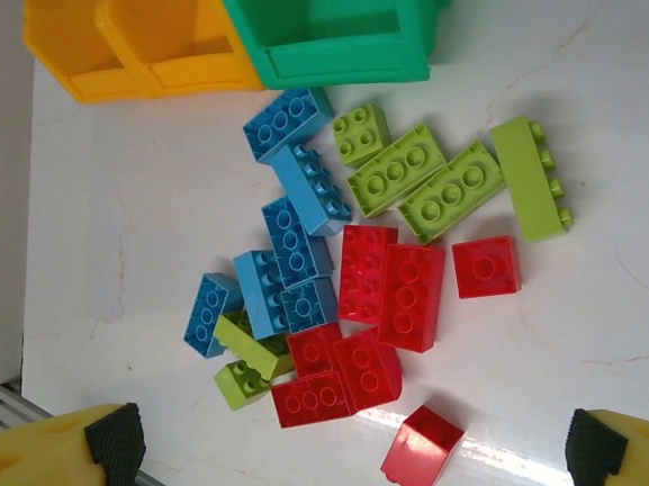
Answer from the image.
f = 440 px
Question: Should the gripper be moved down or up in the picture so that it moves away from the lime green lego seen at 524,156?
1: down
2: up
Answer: 1

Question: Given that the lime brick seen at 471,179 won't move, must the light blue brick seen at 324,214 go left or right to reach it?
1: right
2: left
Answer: 1

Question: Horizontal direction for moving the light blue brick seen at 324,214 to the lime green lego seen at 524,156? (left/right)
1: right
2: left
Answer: 1

